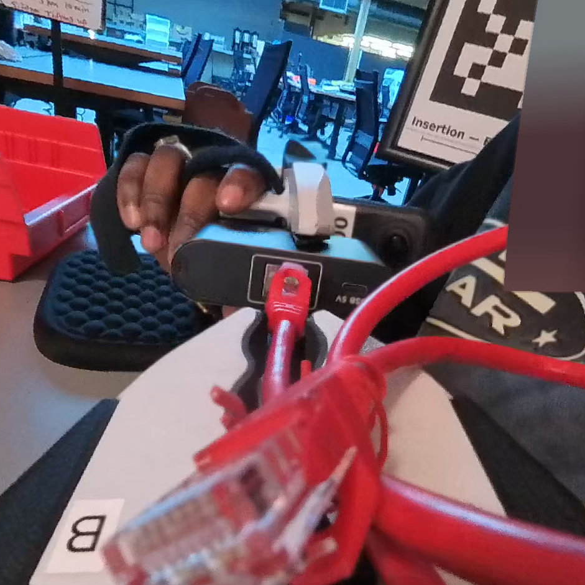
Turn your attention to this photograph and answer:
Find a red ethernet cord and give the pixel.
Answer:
(280,350)

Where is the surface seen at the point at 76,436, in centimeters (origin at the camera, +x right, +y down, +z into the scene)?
(-3.7, 2.5, 8.4)

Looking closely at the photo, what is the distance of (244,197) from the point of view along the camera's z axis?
0.21 m

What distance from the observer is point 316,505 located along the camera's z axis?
50mm

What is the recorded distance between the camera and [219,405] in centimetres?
9.1

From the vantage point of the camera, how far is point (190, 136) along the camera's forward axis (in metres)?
0.28

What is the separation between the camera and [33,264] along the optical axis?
445mm

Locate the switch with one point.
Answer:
(273, 276)

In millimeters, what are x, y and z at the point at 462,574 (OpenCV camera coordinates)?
(19, 32, 52)

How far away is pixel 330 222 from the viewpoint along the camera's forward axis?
0.19 metres

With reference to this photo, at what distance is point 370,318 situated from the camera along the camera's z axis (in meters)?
0.11

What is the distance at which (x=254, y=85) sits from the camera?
7.709 feet
